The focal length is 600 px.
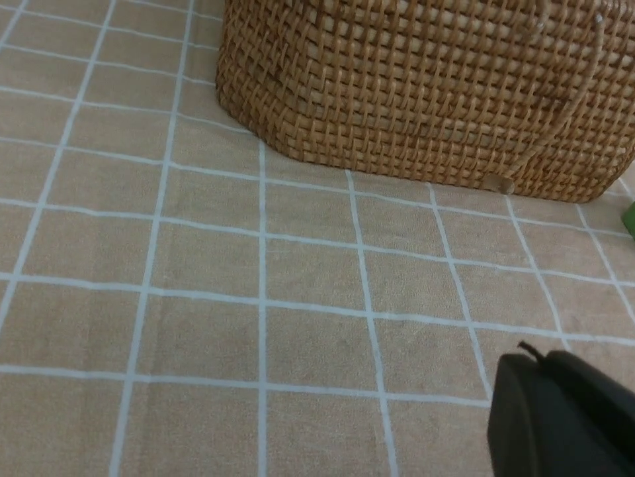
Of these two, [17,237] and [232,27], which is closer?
[17,237]

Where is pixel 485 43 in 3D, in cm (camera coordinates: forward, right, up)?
(28.0, 7.7, 9.0)

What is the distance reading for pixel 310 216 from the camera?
11.58 inches

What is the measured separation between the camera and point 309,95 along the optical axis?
29.3 cm

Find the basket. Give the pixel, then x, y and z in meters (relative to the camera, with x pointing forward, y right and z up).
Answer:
[458,99], at (0.299, 0.069, 0.069)

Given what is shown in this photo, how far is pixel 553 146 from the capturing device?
0.328 meters

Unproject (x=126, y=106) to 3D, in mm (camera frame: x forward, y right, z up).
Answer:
(315, -101, 69)

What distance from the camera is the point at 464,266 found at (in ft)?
0.984

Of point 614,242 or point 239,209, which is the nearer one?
point 239,209

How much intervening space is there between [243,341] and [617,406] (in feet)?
0.527

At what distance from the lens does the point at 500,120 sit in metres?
0.311

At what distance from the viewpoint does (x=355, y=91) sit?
0.292 metres

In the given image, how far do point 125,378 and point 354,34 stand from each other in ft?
0.579

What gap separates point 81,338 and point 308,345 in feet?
0.283

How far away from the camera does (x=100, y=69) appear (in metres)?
0.331

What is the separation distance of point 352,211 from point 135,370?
0.453 ft

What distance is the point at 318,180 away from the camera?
315mm
